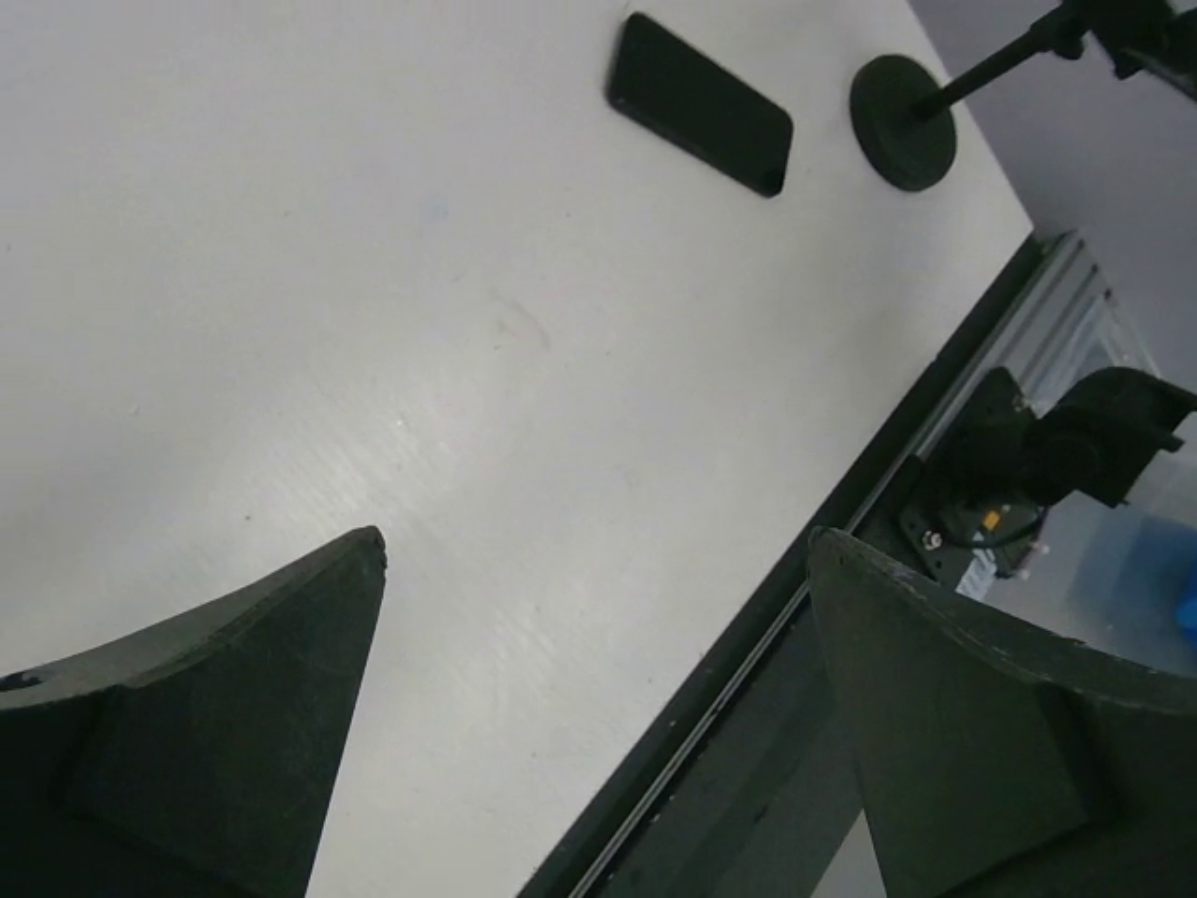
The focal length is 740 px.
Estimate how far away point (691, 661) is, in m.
0.453
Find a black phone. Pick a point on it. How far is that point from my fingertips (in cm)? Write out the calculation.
Where the fingertips would meet: at (594, 545), depth ≈ 14.9 cm
Black phone: at (666, 85), depth ≈ 48.1 cm
Ahead = object depth - fingertip depth = 48.1 - 14.9 = 33.2 cm
Right of the fingertips ≈ 4.4 cm
Down from the fingertips ≈ -26.5 cm
Total distance = √(ahead² + right² + down²) = √(33.2² + 4.4² + (-26.5)²) = 42.7 cm
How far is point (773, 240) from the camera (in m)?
0.523
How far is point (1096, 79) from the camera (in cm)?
62.6
